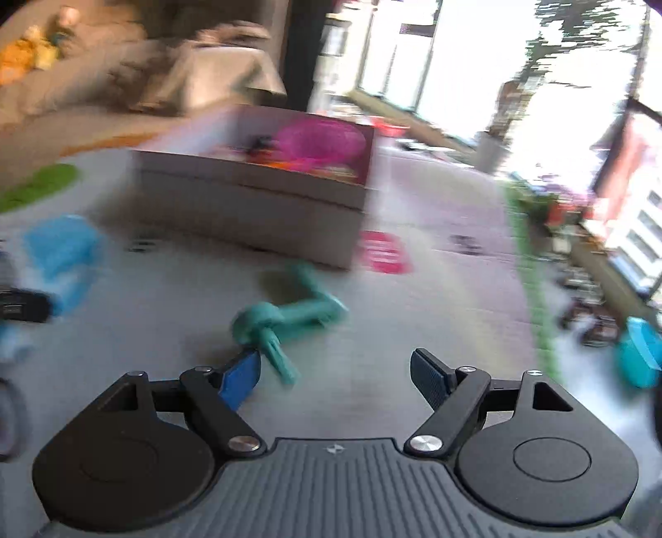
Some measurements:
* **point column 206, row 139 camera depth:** 29 centimetres
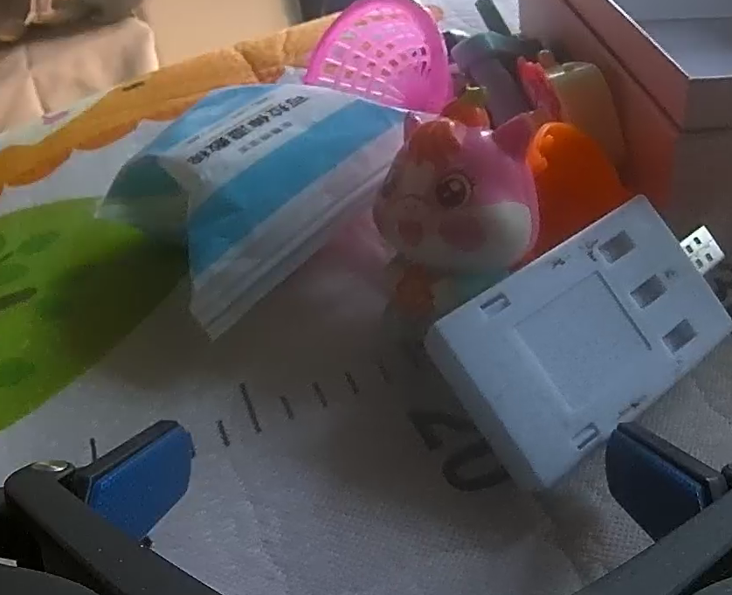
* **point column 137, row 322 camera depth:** 22 centimetres
